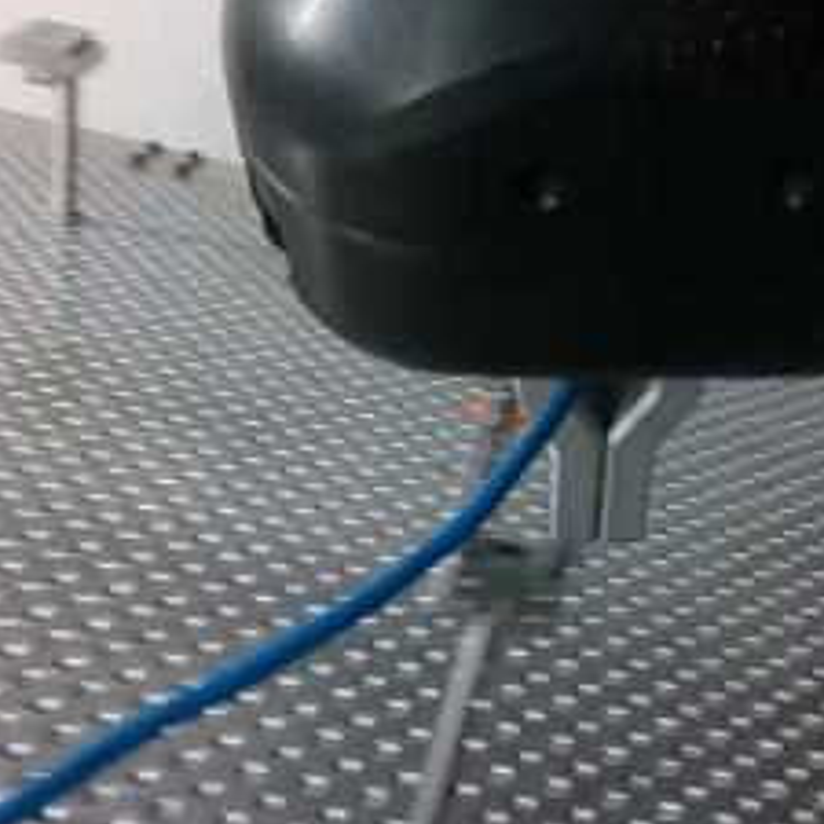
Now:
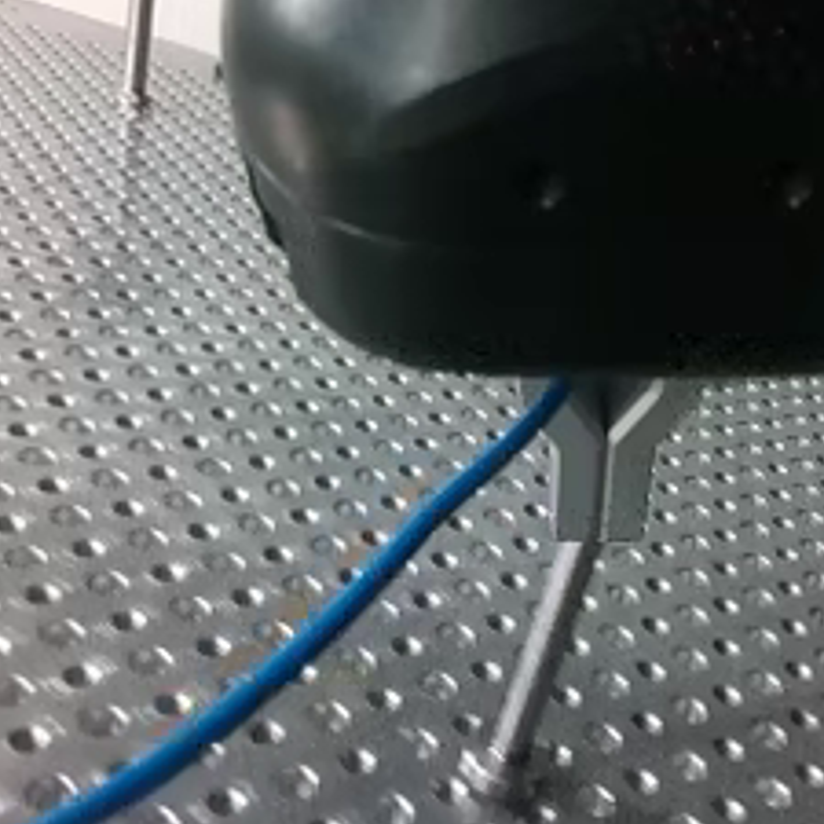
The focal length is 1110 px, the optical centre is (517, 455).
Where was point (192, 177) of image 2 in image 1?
[132, 305]
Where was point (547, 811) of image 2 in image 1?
out of view
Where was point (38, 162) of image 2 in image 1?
out of view
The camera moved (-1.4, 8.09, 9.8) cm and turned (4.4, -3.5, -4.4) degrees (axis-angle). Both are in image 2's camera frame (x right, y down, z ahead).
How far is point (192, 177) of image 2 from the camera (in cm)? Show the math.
Match in image 1: (132, 305)
Lens distortion: small
With the camera's turn undone = (132, 305) rotated by (-4.4, 3.5, 4.4) degrees = (218, 367)
Shift in y = 367 - 177 = 190 px
Pixels from centre = 367 - 455 = -88 px
Depth = (focal length × move down - pixels from centre × move ahead) / shift = (1110 × 8.09 - (-88) × 9.8) / 190 = (8979.9 - (-862.4)) / 190 = 9842.3 / 190 = 51.8 cm
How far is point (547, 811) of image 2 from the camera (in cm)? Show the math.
Match in image 1: out of view, so can't triangulate
Estimated depth ≈ 23.2 cm
